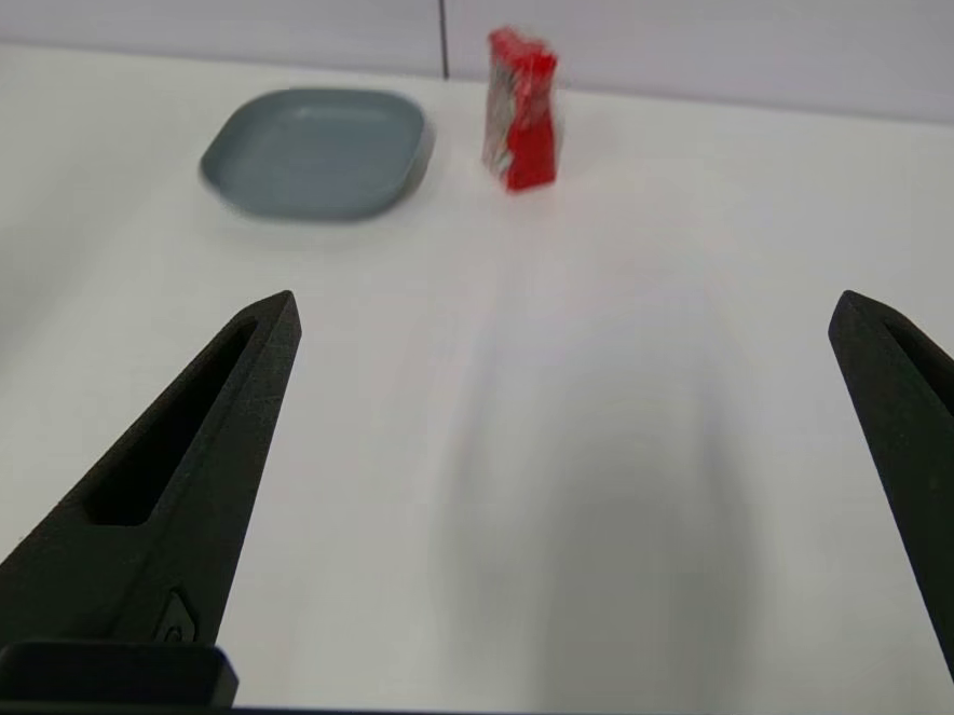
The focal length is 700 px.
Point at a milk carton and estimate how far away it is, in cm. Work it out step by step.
Pixel: (518, 107)
Edges: (518, 191), (525, 36)
Apparent span = sqrt((525 - 518)^2 + (191 - 36)^2) = 155 px
Actual span ≈ 9.3 cm
Distance from the camera = focal length * actual span / apparent span = 700 * 9.3 / 155 = 42.0 cm
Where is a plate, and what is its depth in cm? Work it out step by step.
Pixel: (312, 152)
Edges: (206, 150), (429, 158)
Apparent span = sqrt((429 - 206)^2 + (158 - 150)^2) = 223 px
Actual span ≈ 15.0 cm
Distance from the camera = focal length * actual span / apparent span = 700 * 15.0 / 223 = 47.1 cm
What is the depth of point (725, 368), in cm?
34.4
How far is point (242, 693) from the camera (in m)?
0.238
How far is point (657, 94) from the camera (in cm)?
54.2
